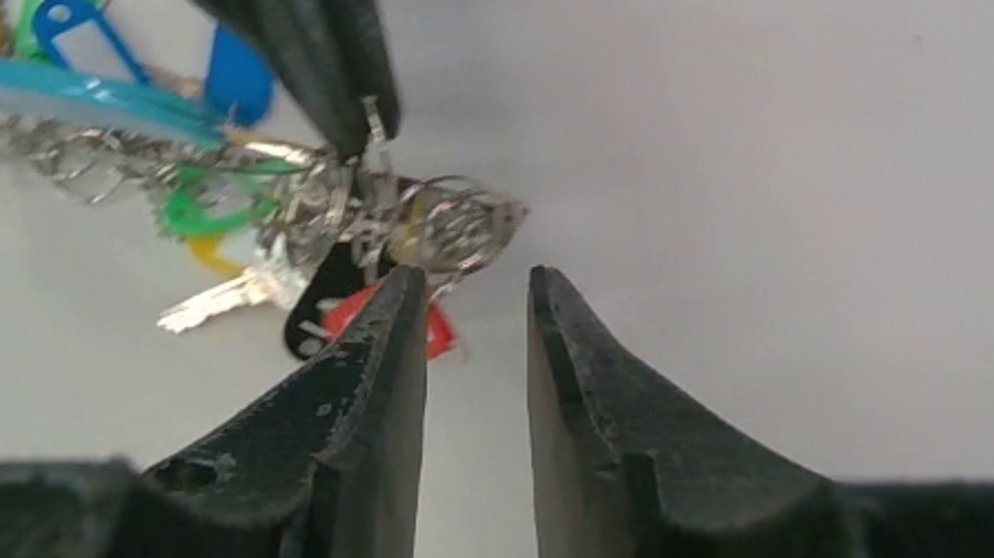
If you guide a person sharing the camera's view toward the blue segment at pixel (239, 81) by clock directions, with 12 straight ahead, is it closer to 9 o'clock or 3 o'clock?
9 o'clock

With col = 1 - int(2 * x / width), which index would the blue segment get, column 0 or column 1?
Column 1

